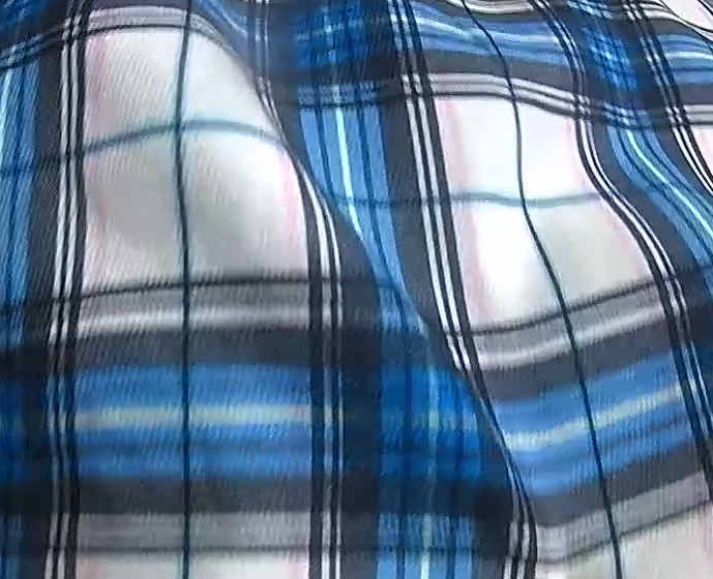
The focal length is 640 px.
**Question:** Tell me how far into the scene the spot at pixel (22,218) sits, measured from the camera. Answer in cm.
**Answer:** 11.0 cm.

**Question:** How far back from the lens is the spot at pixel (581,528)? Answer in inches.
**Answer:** 4.3 in.

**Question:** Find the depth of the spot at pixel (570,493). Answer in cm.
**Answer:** 11.3 cm.

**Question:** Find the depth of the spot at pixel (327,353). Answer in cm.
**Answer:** 10.5 cm.

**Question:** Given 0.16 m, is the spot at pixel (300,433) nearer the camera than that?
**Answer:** Yes.

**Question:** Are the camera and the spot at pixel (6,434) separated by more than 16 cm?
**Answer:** No.

